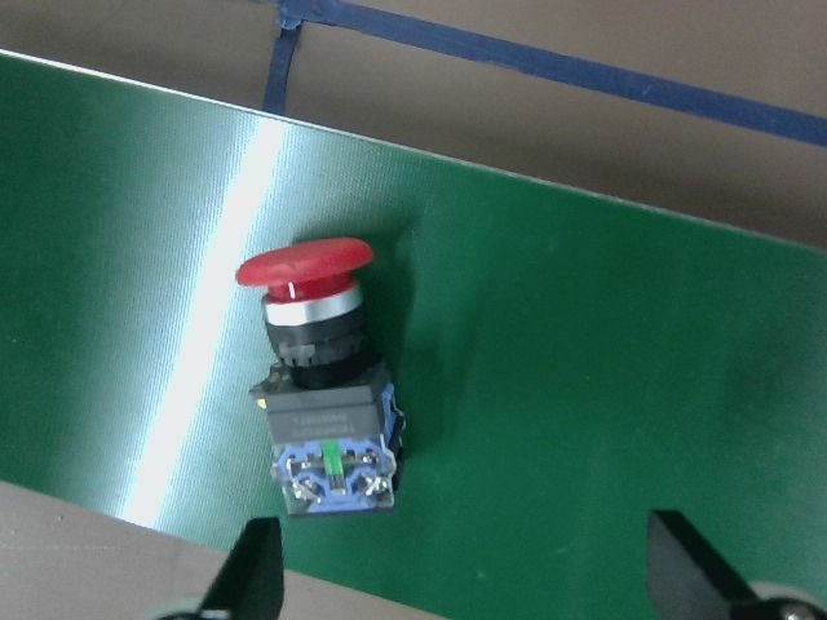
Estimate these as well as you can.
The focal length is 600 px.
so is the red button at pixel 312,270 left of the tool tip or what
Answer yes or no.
Yes.

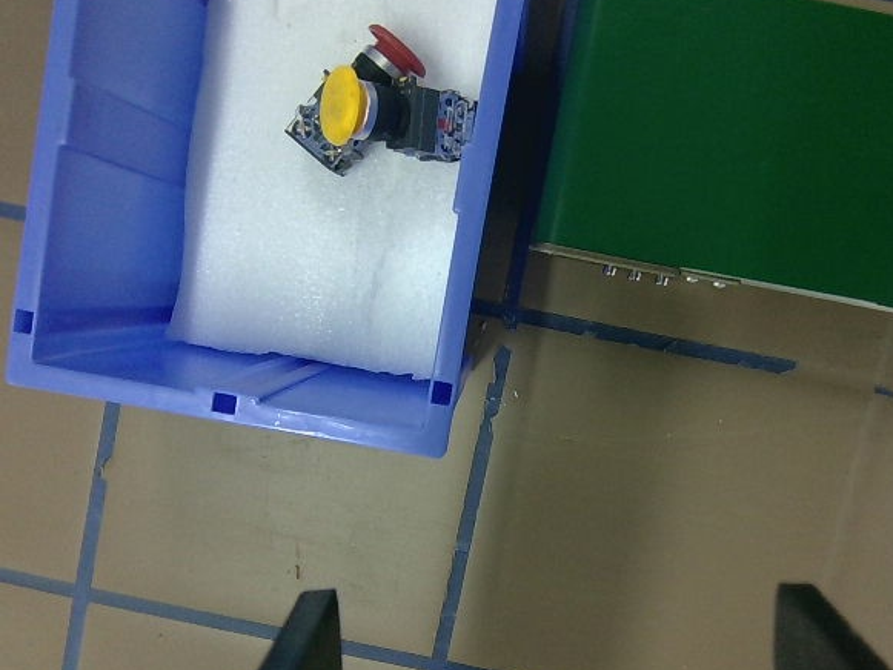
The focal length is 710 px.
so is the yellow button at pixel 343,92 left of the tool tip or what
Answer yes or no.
Yes.

